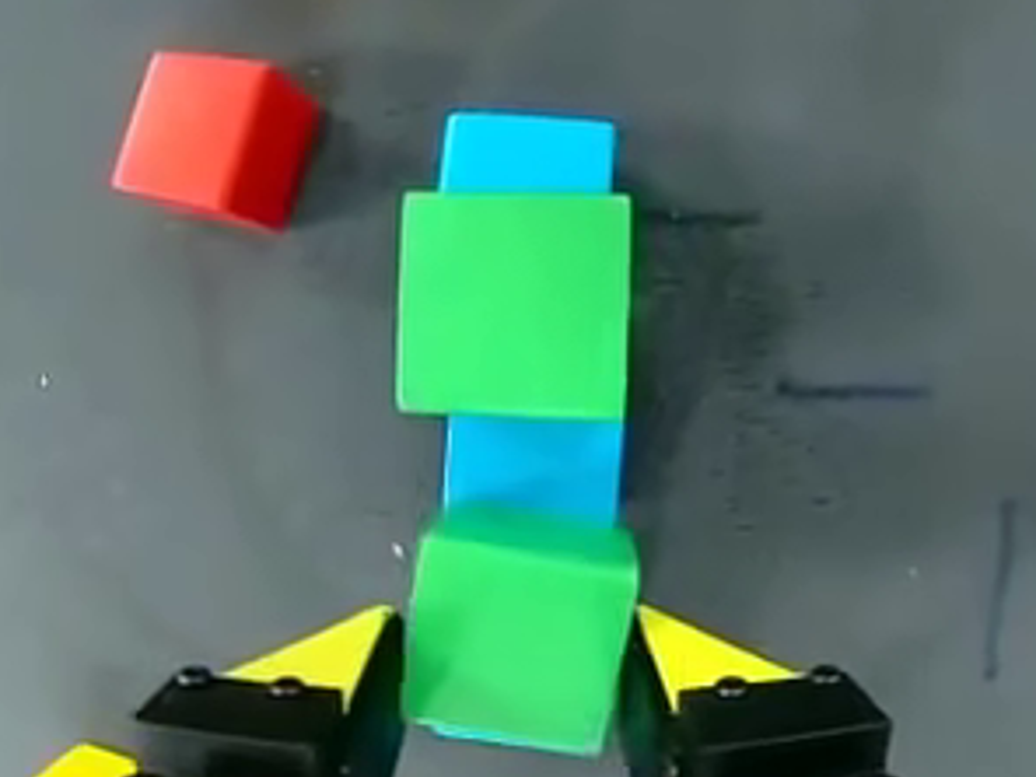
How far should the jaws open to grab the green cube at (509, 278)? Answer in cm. 3.0cm
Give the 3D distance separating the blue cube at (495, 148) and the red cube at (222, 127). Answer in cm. 5.4cm
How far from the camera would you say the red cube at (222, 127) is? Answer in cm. 12.9cm
